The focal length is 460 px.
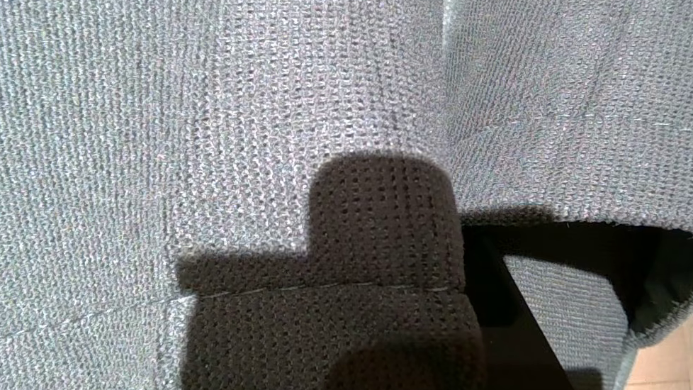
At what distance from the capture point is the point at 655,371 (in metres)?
0.568

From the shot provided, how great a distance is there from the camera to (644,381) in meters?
0.567

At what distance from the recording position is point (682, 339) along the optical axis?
1.883 feet

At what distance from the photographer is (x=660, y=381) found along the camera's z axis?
1.851ft
